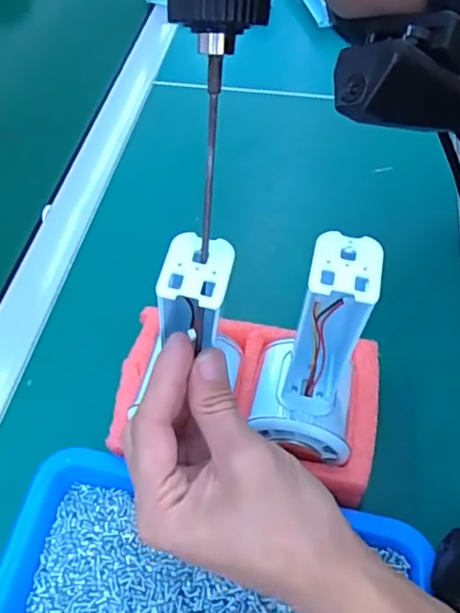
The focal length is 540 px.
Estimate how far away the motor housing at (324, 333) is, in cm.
25.7
